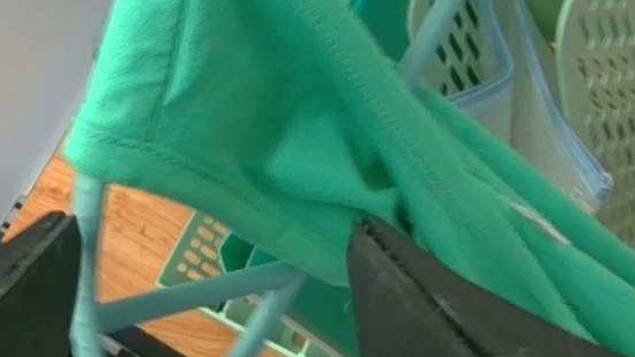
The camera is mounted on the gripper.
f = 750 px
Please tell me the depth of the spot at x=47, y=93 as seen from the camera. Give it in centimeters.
around 98.5 centimeters
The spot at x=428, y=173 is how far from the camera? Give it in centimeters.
around 13.8 centimeters
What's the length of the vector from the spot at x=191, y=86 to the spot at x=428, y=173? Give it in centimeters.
around 4.6 centimeters
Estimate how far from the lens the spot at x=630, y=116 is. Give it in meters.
around 0.454 meters
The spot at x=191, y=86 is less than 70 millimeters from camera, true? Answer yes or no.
no
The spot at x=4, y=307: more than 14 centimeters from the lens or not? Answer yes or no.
no
